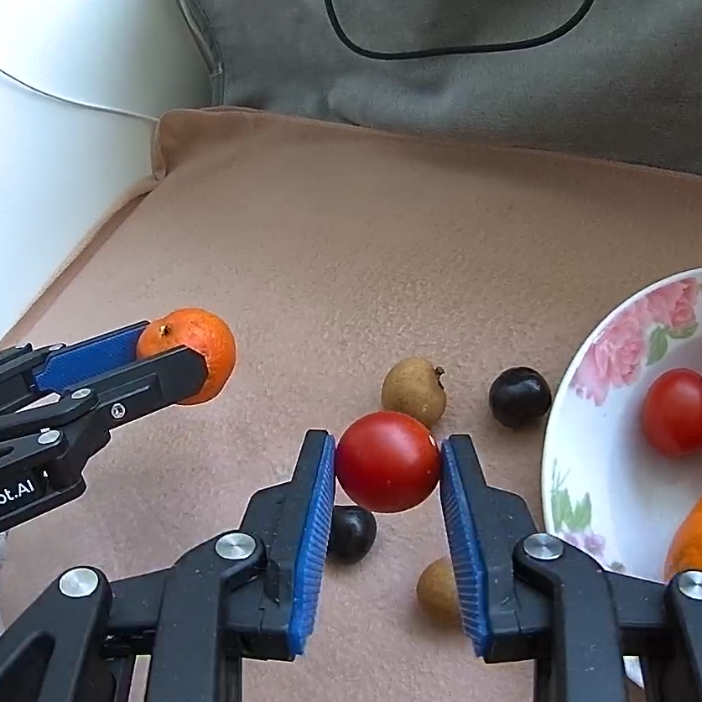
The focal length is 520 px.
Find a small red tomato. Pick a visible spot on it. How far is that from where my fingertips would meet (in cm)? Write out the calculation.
Where the fingertips would meet: at (386, 459), depth ≈ 12.9 cm
Small red tomato: at (385, 452), depth ≈ 11.3 cm
Ahead = object depth − fingertip depth = 11.3 − 12.9 = -1.6 cm
Right of the fingertips ≈ 0.0 cm
Down from the fingertips ≈ -0.6 cm
Distance = √(ahead² + right² + down²) = √((-1.6)² + 0.0² + (-0.6)²) = 1.7 cm
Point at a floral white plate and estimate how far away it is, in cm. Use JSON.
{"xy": [613, 497], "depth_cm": 16.1}
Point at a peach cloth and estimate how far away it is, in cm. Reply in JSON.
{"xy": [347, 251], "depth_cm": 29.4}
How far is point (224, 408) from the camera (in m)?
0.247
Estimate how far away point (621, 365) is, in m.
0.184
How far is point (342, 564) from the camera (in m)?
0.184
